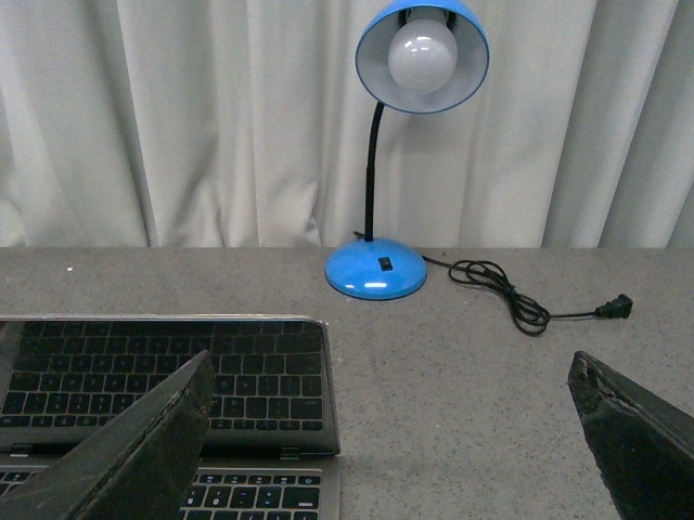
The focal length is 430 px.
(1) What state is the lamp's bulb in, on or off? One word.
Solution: Off
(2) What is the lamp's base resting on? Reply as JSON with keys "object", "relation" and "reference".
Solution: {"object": "lamp", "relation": "on", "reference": "grey speckled tabletop"}
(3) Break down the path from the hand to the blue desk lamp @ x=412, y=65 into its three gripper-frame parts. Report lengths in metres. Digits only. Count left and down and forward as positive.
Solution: (-0.047, -0.034, +0.330)
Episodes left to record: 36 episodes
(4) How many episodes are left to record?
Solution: 36 episodes
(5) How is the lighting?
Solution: The scene is evenly lit with soft, fairly neutral light.
